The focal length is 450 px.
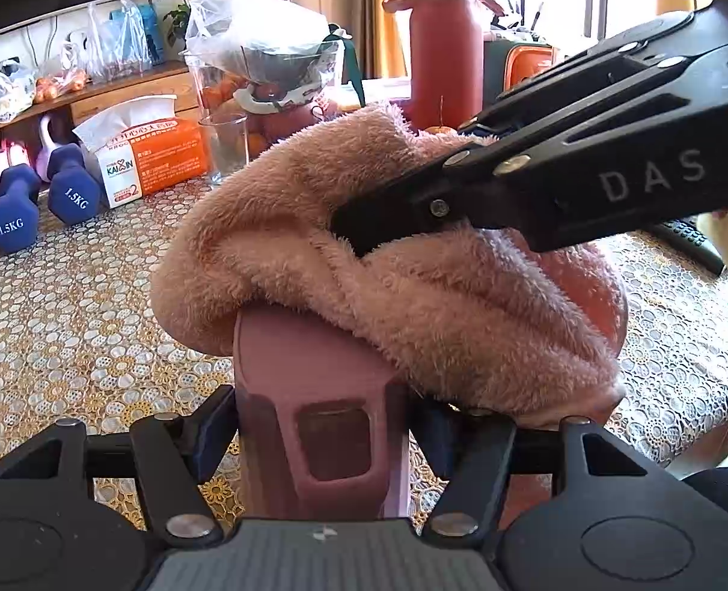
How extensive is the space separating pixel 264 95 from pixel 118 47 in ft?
4.396

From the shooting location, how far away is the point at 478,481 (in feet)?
0.238

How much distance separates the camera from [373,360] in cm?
12.0

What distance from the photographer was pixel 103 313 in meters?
0.299

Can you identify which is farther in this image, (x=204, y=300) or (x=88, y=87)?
(x=88, y=87)

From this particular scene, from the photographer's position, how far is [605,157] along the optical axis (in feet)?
0.219

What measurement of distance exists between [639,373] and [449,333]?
222 mm

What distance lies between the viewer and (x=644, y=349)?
272 mm

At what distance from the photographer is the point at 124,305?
12.12 inches

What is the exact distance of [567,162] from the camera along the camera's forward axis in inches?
2.81

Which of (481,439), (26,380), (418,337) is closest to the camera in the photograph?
(481,439)

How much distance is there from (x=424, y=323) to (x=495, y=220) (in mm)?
32

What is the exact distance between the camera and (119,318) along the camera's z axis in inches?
11.60

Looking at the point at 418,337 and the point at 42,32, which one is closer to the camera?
the point at 418,337

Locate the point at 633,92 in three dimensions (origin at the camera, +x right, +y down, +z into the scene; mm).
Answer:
(58, -42, 76)

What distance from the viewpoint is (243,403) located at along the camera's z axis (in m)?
0.117

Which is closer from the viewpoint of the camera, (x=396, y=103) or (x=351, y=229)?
(x=351, y=229)

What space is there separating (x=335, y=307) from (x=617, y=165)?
82 mm

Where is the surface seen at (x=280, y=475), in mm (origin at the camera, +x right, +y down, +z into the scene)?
(-22, 49, 114)

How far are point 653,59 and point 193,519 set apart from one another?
143mm

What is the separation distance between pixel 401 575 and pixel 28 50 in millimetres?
2054

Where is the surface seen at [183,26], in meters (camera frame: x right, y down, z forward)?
(-0.711, -1.097, 1.478)

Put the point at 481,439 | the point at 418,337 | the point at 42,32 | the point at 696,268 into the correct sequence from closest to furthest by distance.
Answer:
the point at 481,439 < the point at 418,337 < the point at 696,268 < the point at 42,32
